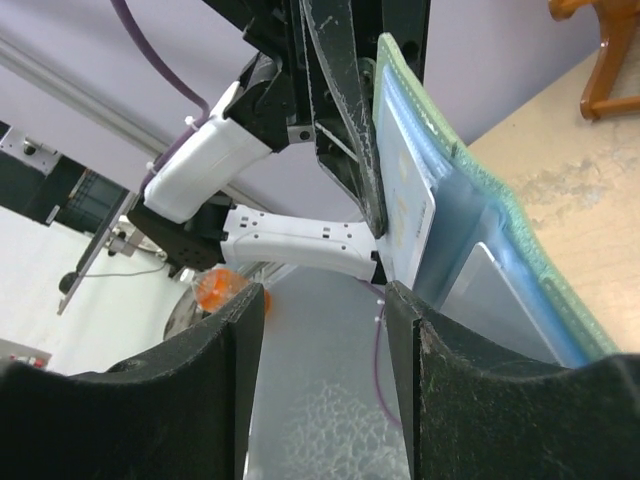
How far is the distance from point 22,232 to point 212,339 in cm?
318.4

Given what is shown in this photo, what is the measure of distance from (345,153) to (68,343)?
2816 mm

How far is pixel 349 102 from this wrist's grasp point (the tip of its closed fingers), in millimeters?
82

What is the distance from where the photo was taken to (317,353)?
723mm

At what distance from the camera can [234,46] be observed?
0.59 metres

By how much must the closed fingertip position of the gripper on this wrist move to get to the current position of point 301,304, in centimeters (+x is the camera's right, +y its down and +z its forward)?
(-5.3, 11.1, 69.2)

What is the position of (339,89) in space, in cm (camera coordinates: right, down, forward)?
(0.6, -6.8, 17.2)

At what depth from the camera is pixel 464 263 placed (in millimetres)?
123

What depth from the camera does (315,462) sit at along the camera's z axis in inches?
23.70

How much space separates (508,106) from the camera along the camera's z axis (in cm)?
68.3

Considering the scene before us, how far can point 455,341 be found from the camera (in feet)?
0.28

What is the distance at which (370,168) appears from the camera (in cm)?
16.9

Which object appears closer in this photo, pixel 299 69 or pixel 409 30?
pixel 409 30

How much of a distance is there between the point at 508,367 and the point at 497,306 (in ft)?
0.13

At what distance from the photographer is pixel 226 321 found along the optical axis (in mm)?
100

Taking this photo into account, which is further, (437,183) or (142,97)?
(142,97)

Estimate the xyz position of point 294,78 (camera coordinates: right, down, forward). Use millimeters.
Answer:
(-18, -93, 217)

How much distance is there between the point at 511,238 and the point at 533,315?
0.02 m

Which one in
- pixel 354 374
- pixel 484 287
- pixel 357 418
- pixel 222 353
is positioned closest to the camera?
pixel 222 353

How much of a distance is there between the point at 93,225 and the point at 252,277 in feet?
8.09

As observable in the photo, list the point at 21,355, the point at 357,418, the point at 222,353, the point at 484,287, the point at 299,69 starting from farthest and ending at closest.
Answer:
the point at 21,355
the point at 357,418
the point at 299,69
the point at 484,287
the point at 222,353

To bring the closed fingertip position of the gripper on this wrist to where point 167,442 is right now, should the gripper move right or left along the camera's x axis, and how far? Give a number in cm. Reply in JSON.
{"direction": "left", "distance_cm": 2.5}

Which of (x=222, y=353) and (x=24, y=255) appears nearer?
(x=222, y=353)

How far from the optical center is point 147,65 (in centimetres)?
60.2

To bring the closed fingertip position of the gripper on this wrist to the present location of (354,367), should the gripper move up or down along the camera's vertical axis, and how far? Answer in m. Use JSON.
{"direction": "down", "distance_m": 0.182}

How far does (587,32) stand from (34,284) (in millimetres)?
2992

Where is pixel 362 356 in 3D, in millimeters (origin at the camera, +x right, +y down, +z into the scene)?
(58, 180, 634)
